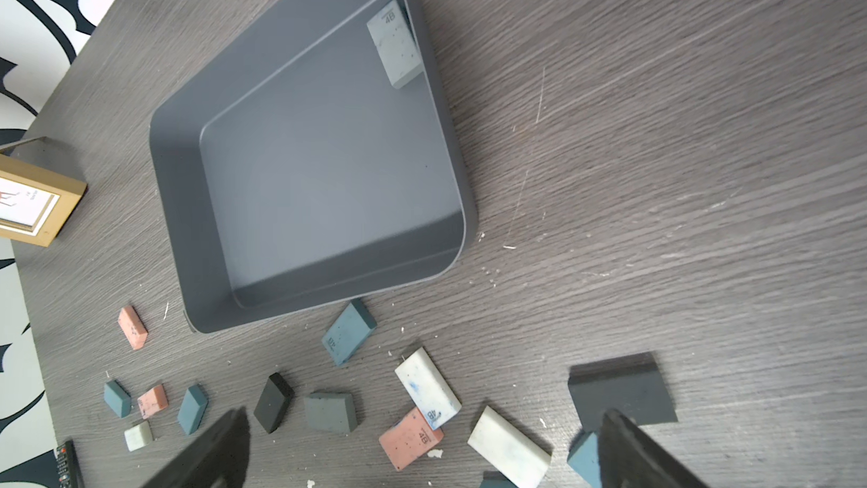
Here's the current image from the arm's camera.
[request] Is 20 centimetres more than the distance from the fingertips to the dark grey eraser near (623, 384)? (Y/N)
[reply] Y.
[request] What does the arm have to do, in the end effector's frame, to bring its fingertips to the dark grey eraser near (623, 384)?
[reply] 9.9 centimetres to the right / 6.5 centimetres down / 6.9 centimetres forward.
